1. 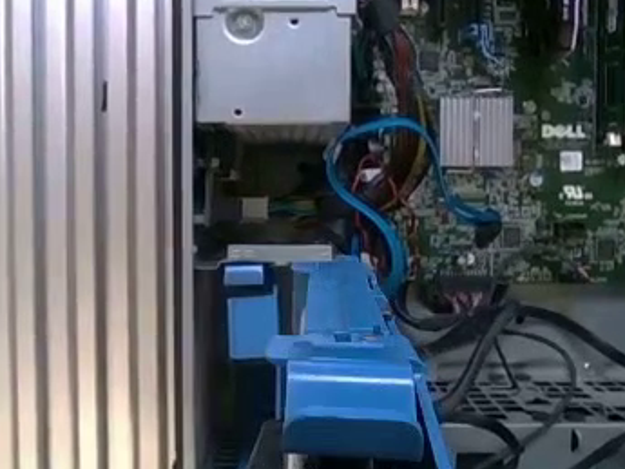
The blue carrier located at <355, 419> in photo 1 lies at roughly 11.1 cm from the camera.
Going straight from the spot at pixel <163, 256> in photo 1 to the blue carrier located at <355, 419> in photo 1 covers 36.1 cm.
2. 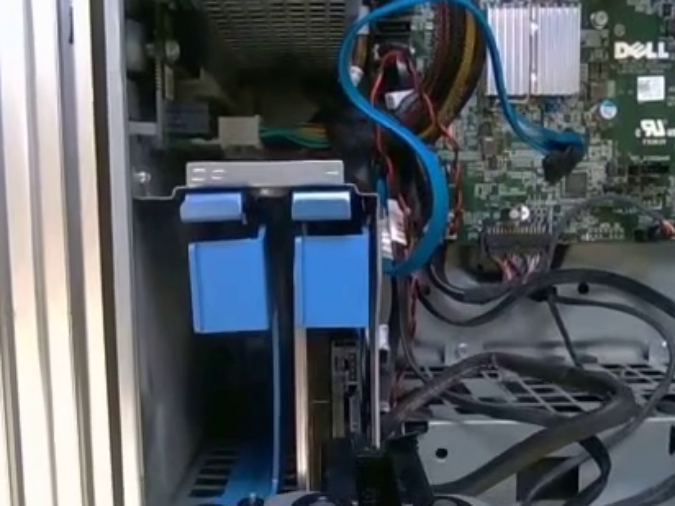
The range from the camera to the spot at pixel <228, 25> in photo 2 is 22.2 cm.
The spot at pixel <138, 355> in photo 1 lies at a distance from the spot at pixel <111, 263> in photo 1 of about 6.2 cm.
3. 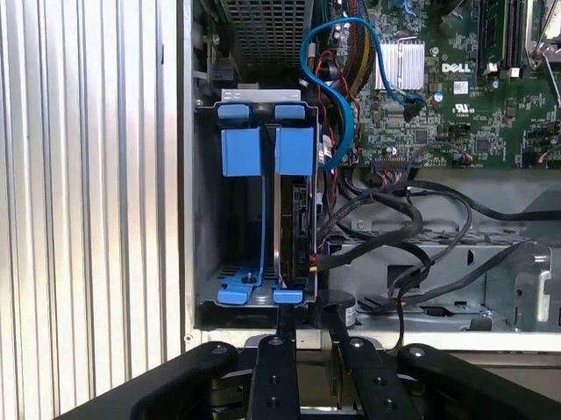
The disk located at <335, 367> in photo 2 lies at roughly 19.0 cm from the camera.
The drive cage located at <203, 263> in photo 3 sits 21.9 cm from the camera.
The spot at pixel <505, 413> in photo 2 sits 24.6 cm from the camera.
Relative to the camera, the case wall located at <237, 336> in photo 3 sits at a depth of 18.5 cm.
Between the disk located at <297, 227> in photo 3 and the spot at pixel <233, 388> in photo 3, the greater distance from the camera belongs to the disk located at <297, 227> in photo 3.
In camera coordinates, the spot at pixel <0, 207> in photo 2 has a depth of 33.2 cm.
